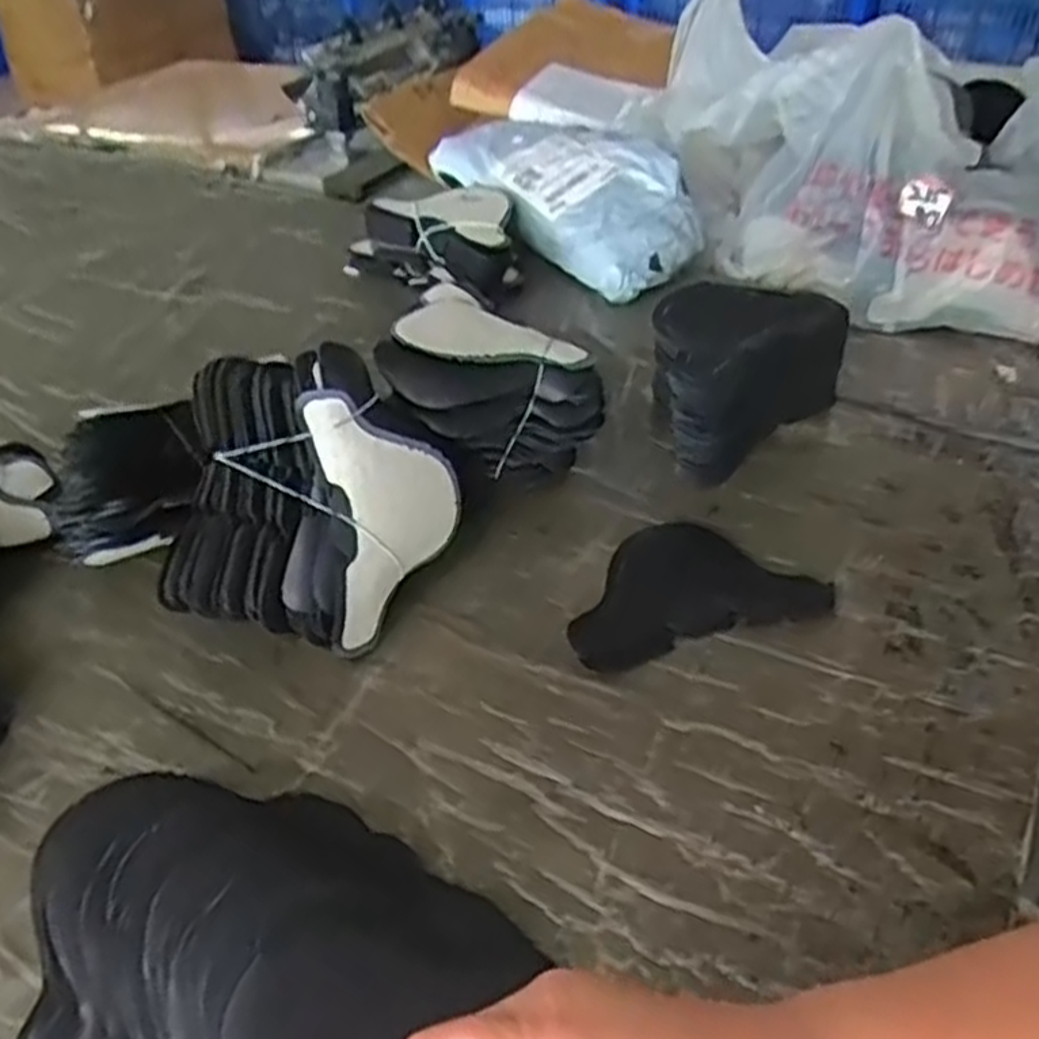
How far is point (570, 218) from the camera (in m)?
0.81
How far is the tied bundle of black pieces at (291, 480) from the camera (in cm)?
52.3
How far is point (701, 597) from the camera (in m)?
0.53
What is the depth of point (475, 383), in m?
0.55
